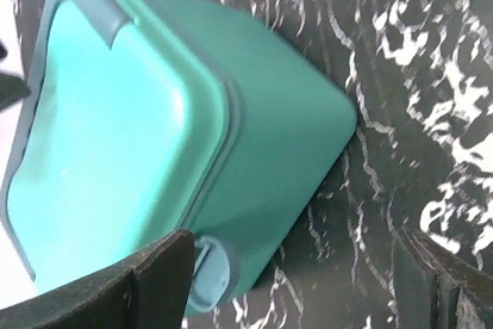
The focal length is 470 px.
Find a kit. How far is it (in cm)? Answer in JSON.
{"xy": [162, 132], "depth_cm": 21.9}
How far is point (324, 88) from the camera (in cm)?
30.9
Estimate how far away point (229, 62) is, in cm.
24.8
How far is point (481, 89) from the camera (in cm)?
28.0
